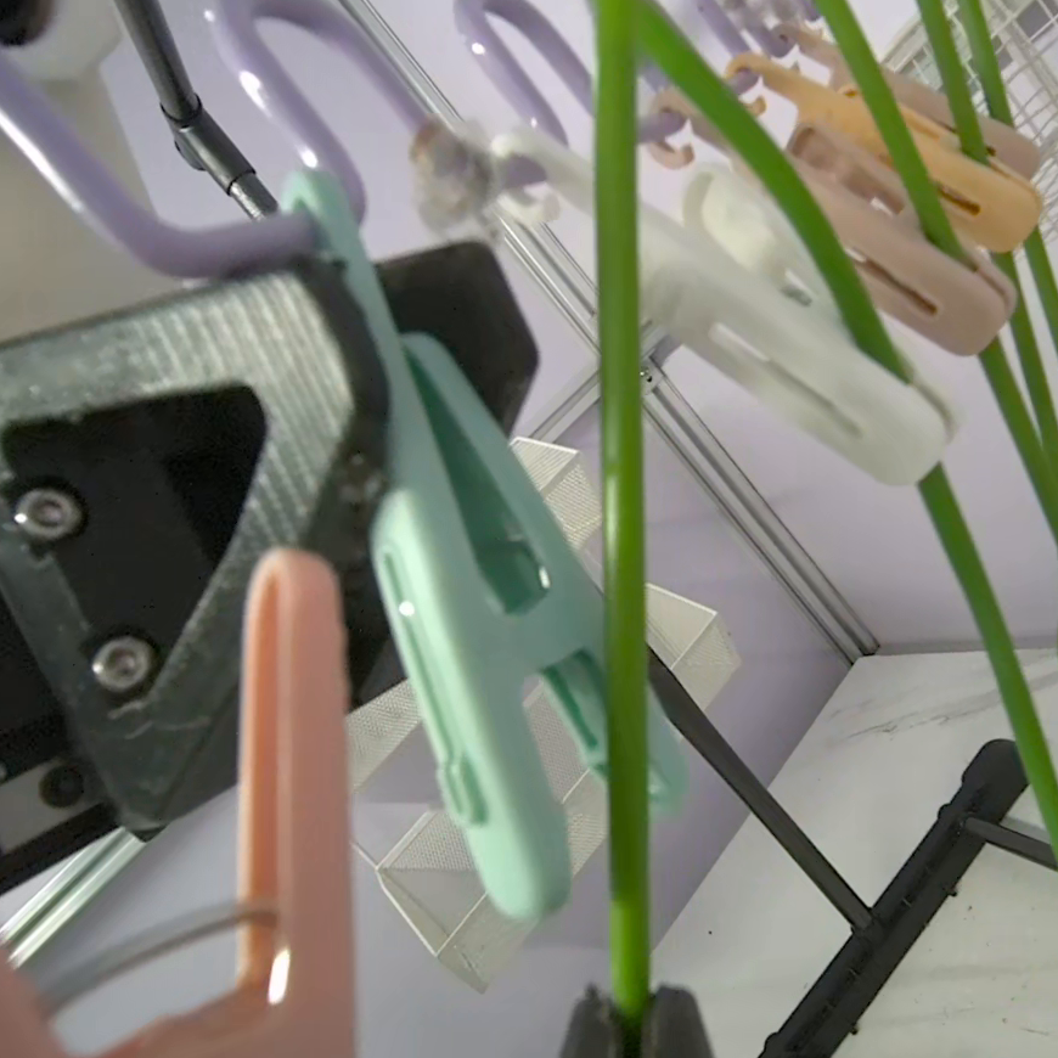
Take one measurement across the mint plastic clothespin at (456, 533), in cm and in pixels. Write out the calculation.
True size ≈ 1.9 cm
Edge pixels: (375, 559), (546, 506)
Size in the image = √((546 - 375)² + (559 - 506)²) = 179 px
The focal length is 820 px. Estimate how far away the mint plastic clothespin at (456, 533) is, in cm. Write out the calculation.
Depth = focal length · true size / size in the image = 820 · 1.9 / 179 = 8.7 cm
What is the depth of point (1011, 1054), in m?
0.427
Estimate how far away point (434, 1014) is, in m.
0.720
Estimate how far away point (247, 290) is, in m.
0.079
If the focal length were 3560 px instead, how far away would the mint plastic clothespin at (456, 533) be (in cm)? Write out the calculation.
Depth = focal length · true size / size in the image = 3560 · 1.9 / 179 = 37.8 cm
